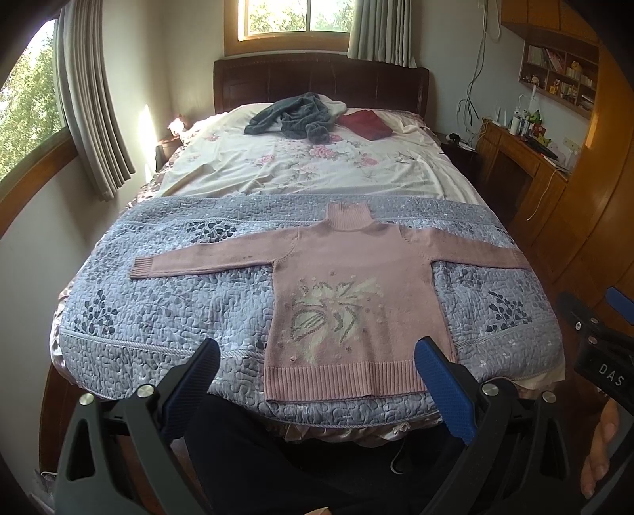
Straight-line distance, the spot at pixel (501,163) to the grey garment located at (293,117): 1943 millimetres.
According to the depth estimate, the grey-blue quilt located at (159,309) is 523 millimetres from the camera.
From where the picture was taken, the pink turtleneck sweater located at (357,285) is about 628 millimetres away.
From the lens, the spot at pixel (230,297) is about 589 millimetres away.
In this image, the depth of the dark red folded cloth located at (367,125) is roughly 1388 millimetres.
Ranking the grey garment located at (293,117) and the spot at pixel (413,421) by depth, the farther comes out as the grey garment located at (293,117).
